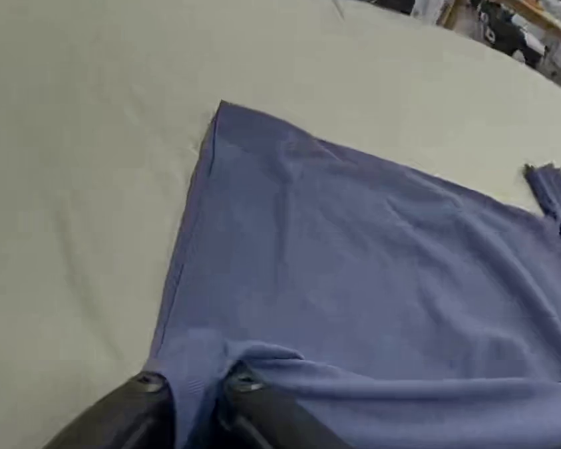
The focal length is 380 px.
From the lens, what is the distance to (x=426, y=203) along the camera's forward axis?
14.36 inches

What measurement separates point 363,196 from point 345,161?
1.73 inches

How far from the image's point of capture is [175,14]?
48.1 cm

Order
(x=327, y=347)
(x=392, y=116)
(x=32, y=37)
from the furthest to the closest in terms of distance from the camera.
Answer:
(x=392, y=116)
(x=32, y=37)
(x=327, y=347)

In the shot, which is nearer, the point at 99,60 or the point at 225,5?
the point at 99,60

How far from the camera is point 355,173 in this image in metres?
0.358

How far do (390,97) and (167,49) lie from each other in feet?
1.013

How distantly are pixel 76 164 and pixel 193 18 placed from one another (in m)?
0.345

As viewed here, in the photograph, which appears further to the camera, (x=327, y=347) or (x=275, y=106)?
(x=275, y=106)

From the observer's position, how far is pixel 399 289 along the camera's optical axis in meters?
0.292

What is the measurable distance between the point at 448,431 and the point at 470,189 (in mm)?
313

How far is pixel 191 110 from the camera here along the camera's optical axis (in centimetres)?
34.7

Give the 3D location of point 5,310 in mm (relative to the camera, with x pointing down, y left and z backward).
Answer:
(56, 158, -179)

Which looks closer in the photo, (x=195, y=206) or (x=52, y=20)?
(x=195, y=206)

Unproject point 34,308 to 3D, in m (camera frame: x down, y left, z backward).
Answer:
(0.054, 0.142, -0.188)

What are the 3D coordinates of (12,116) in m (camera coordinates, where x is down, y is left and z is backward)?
(-0.094, 0.231, -0.263)

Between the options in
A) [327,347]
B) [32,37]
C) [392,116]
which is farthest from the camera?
[392,116]

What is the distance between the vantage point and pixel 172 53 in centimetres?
40.3

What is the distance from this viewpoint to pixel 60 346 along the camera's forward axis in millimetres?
184

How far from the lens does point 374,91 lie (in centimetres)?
50.3

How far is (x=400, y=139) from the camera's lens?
44.1cm

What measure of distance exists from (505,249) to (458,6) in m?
1.502

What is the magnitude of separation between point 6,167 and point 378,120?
0.404 m
